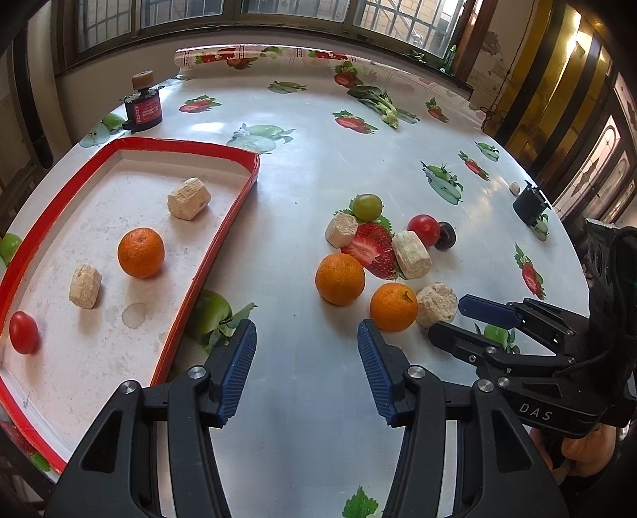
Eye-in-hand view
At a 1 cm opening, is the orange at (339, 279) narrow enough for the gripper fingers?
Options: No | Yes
No
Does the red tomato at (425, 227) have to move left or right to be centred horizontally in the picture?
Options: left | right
left
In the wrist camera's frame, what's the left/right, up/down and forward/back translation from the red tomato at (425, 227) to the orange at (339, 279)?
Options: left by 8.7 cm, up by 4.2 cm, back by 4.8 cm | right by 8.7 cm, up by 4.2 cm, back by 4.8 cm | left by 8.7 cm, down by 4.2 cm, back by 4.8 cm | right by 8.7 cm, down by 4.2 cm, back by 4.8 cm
left by 8.7 cm, down by 4.2 cm, back by 4.8 cm
